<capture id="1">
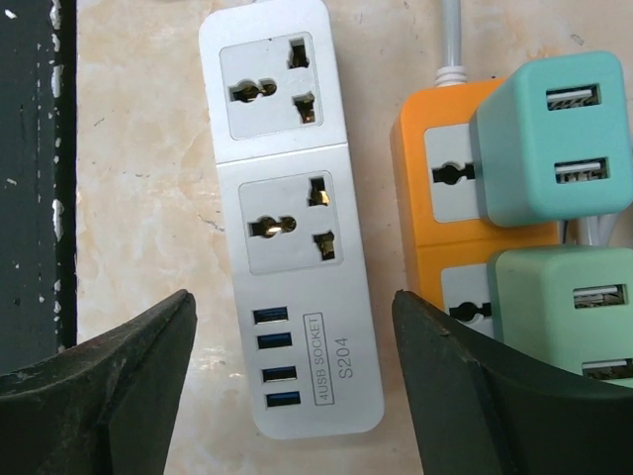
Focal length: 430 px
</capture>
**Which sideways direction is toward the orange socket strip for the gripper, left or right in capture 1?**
right

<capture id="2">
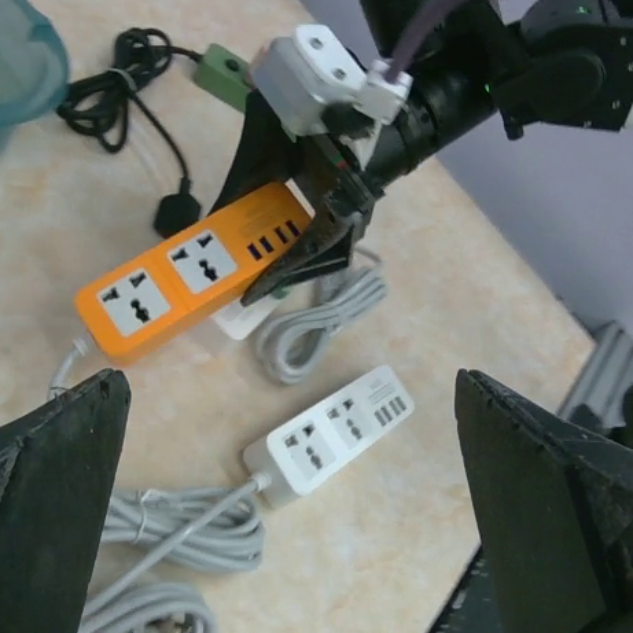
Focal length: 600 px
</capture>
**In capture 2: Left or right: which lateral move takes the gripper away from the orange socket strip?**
right

